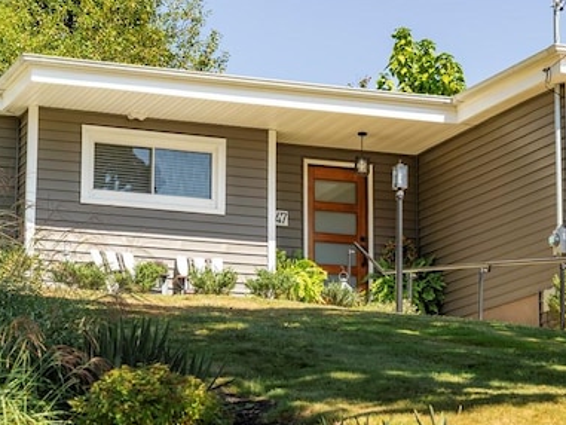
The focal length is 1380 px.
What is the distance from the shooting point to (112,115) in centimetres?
1884

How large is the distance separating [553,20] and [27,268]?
10.5m

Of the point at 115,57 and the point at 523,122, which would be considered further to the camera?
the point at 115,57

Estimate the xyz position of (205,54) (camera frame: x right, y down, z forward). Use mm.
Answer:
(-1772, -3636, 31823)

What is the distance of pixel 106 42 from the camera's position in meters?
28.9

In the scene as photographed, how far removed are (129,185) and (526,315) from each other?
563 cm

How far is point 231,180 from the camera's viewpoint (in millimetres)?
19303

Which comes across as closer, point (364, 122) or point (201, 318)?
point (201, 318)

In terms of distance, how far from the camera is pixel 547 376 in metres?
10.0

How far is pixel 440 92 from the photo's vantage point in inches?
1143

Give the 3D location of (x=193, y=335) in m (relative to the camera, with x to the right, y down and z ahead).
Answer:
(-0.75, 1.03, 11.63)

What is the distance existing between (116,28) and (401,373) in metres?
20.6

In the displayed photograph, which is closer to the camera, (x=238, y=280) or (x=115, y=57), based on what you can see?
(x=238, y=280)

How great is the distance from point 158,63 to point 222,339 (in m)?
18.4

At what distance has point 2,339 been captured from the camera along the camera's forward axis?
28.6ft

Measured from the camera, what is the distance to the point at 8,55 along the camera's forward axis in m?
27.8

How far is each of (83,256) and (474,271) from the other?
5.43 m

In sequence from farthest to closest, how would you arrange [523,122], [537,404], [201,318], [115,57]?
[115,57] → [523,122] → [201,318] → [537,404]

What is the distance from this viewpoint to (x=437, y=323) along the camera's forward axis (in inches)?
518

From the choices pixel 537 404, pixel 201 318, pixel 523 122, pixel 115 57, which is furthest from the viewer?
pixel 115 57

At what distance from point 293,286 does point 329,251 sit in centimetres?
234

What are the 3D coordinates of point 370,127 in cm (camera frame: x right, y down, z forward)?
(124, -120, 1943)

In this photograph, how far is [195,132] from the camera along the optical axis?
19230 mm
